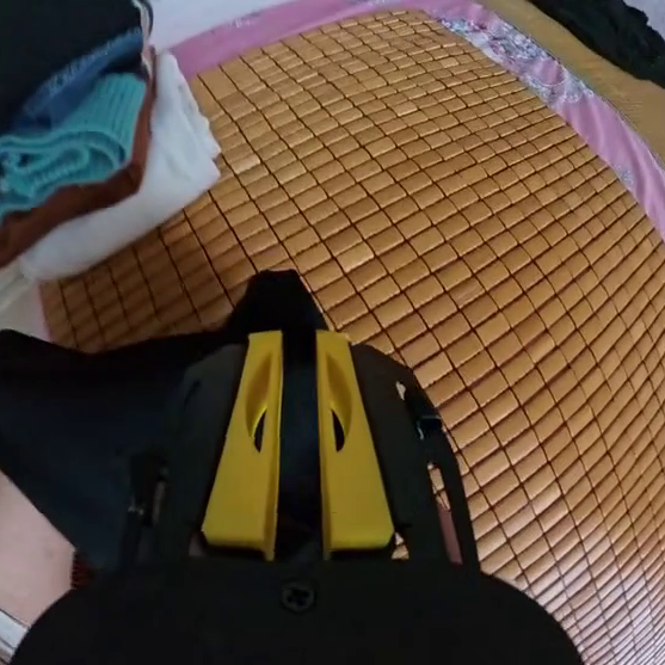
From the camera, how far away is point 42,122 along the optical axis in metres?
0.167

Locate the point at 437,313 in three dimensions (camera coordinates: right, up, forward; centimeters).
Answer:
(10.2, 1.8, 31.9)

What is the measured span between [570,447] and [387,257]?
0.272 meters

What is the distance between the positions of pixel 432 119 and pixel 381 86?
0.302 ft

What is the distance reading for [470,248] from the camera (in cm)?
33.7

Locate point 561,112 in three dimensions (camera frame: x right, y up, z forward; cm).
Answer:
(37.3, 34.4, 40.2)

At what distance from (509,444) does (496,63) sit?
57.9 cm

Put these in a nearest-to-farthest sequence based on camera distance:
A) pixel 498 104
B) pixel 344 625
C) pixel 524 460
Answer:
pixel 344 625
pixel 524 460
pixel 498 104

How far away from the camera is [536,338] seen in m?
0.314

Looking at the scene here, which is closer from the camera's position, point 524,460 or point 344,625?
point 344,625

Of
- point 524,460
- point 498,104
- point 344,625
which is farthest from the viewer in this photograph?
point 498,104

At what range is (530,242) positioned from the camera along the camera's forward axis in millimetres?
340

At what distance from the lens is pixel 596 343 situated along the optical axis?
1.026ft

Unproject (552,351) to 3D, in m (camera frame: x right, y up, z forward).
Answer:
(0.228, -0.019, 0.311)

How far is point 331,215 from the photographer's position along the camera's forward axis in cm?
34.7

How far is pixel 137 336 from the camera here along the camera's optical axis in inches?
12.61

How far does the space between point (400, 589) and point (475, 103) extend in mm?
543

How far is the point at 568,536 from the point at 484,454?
0.476ft

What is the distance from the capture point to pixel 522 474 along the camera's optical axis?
282mm

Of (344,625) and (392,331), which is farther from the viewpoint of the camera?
(392,331)

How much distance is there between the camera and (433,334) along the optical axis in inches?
12.39

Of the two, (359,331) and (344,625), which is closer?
(344,625)

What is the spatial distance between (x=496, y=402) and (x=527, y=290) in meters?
0.124
